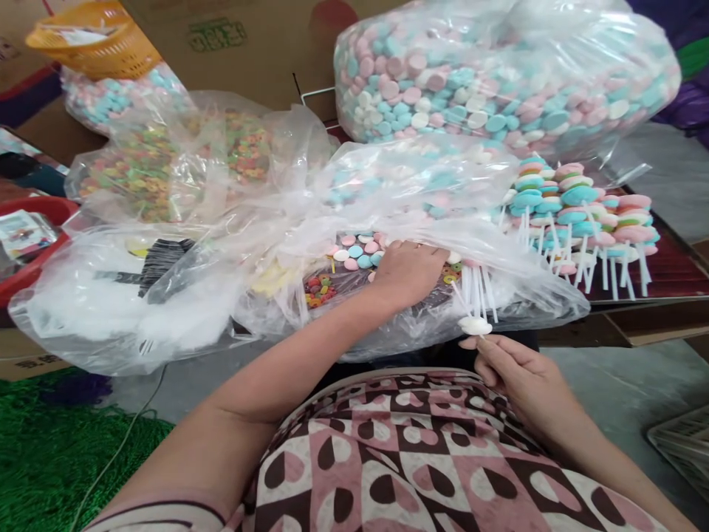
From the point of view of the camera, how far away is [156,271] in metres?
0.308

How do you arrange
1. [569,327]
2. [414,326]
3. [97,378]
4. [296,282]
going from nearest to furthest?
[414,326]
[296,282]
[569,327]
[97,378]

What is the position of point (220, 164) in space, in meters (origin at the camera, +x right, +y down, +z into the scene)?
(-0.241, -0.240, 0.405)

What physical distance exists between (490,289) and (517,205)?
150 mm

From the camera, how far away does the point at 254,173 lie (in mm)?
479

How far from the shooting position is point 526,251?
0.294 m

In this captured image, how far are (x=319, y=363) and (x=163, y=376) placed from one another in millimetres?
1100

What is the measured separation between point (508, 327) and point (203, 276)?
0.444 meters

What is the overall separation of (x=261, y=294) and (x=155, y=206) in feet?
1.137

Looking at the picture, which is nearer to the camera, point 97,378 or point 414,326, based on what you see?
point 414,326

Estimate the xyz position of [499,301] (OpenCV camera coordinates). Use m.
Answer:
(0.190, 0.062, 0.312)

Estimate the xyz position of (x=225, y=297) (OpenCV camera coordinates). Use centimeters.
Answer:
(-17.8, 5.7, 31.2)

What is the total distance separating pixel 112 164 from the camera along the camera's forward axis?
1.366 ft

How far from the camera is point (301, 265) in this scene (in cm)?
35.2

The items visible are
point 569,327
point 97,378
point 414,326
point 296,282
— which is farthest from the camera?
point 97,378

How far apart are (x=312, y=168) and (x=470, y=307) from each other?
37.7 centimetres

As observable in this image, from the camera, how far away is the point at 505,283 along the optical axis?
0.321m

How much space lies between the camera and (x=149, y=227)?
0.314 meters

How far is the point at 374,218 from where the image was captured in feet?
0.995

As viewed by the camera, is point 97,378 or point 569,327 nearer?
point 569,327

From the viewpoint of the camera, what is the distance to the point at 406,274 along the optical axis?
0.273 metres

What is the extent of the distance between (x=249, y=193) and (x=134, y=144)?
0.751ft
